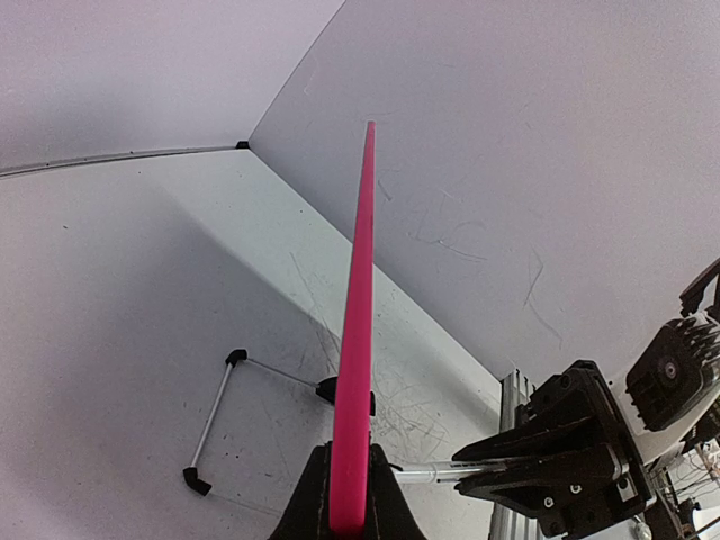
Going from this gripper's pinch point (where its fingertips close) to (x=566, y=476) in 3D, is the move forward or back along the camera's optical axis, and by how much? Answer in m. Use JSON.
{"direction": "forward", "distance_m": 0.049}

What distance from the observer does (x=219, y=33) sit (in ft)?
1.594

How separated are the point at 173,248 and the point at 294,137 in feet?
1.360

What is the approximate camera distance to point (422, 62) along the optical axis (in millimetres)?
626

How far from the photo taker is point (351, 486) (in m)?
0.063

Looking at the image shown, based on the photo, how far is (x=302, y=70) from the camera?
70.9cm

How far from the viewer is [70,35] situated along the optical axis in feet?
0.967

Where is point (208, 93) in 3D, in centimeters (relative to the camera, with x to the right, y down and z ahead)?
(-24.0, -28.6, 57.7)

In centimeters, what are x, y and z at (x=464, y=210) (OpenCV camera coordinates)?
(20.6, -9.4, 67.1)

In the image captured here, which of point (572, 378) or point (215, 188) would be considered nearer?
point (572, 378)

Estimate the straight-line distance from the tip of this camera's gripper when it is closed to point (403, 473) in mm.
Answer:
66

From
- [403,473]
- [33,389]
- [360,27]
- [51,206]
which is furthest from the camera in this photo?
[360,27]

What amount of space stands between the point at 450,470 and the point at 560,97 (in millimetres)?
643

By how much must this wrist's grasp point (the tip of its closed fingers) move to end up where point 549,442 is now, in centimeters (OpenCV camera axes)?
(10.4, 4.2, 7.3)

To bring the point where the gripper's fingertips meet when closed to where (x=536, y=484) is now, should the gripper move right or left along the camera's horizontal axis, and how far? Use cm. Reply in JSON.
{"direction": "right", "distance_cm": 8.9}

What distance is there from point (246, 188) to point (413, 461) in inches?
19.75

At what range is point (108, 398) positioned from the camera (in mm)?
254

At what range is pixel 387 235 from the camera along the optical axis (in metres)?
0.732

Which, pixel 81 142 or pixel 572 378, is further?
pixel 81 142

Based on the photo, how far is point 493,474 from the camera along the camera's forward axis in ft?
0.497

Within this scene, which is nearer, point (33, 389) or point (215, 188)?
point (33, 389)

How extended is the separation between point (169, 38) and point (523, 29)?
0.576 metres

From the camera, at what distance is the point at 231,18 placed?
477 mm

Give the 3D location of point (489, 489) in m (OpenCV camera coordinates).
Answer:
(0.066, 0.108, 0.152)

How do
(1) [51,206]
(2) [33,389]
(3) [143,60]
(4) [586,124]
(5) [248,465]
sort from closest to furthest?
1. (2) [33,389]
2. (5) [248,465]
3. (1) [51,206]
4. (3) [143,60]
5. (4) [586,124]

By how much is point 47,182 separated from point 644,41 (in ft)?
3.085

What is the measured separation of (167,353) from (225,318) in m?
0.090
